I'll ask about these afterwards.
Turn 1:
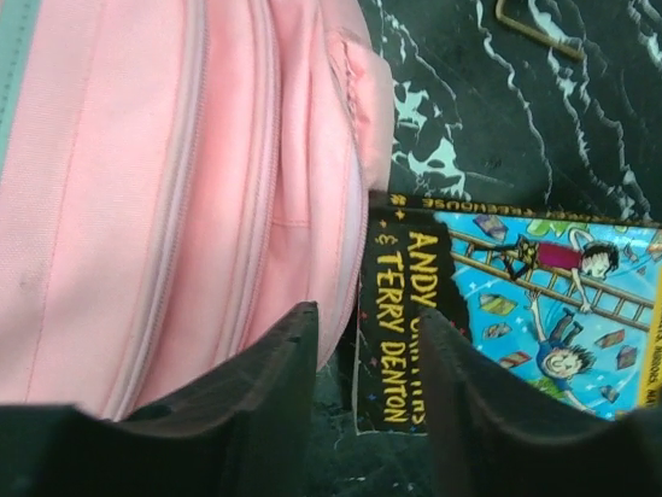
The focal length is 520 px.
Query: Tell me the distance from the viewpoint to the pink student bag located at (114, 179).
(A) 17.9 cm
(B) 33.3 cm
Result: A
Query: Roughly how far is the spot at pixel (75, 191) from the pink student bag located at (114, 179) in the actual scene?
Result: 1.3 cm
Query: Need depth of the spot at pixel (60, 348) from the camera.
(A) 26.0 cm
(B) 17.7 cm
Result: B
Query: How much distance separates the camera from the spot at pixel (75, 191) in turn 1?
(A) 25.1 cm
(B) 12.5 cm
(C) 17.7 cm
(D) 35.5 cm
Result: C
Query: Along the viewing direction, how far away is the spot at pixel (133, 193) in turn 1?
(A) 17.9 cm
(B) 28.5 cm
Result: A
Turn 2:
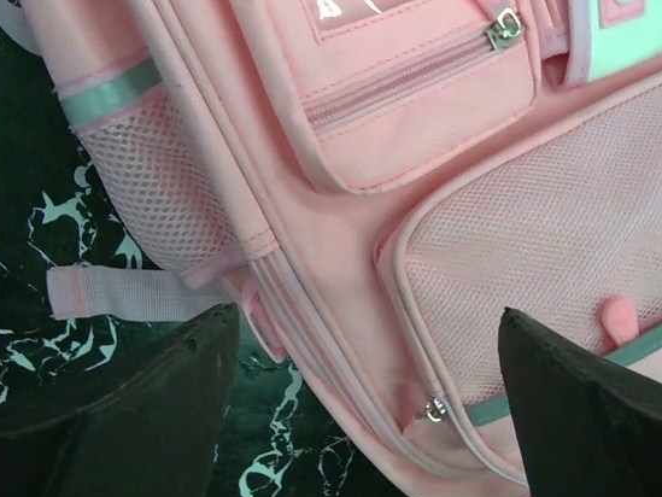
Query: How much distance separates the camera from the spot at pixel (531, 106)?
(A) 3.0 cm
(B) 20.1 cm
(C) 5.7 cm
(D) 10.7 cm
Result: B
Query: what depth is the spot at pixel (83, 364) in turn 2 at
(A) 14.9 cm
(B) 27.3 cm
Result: B
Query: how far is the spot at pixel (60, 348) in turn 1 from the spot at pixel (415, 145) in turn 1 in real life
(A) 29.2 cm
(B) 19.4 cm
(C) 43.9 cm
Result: B
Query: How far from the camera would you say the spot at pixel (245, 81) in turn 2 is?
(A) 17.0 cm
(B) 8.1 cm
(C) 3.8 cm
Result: A
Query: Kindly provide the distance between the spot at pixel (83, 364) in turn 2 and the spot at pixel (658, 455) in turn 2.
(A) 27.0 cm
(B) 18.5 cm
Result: A
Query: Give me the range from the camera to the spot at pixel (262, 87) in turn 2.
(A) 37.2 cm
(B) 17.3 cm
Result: B
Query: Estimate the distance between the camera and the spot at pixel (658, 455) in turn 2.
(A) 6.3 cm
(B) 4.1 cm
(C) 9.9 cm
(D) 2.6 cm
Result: A
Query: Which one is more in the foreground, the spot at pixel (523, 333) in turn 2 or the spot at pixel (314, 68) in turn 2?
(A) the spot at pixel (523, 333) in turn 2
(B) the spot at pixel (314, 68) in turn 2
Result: A
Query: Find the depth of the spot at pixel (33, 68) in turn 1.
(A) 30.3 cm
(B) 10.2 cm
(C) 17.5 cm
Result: C
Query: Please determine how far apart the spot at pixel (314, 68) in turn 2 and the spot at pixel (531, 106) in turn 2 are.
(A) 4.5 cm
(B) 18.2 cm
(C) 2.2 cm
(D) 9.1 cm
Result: D
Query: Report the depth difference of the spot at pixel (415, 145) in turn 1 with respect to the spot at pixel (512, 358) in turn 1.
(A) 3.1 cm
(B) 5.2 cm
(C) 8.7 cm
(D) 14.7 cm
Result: B
